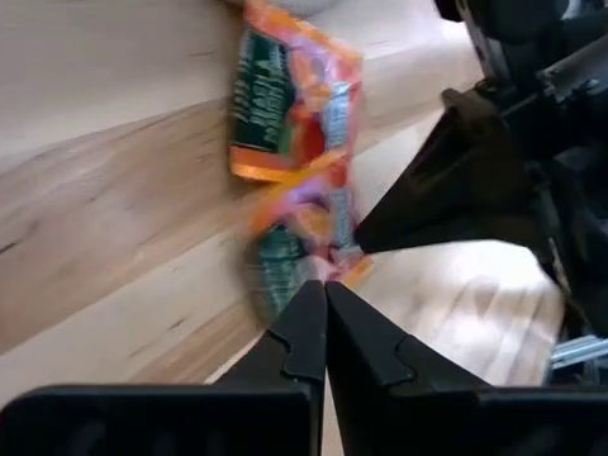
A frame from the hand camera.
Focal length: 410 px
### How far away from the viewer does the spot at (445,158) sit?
18.2 cm

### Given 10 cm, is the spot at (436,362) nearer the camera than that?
yes

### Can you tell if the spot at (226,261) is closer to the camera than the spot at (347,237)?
yes

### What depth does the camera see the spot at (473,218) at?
17.7 cm

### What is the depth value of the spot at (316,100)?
17.6 cm

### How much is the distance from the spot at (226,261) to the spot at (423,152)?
10.4 cm

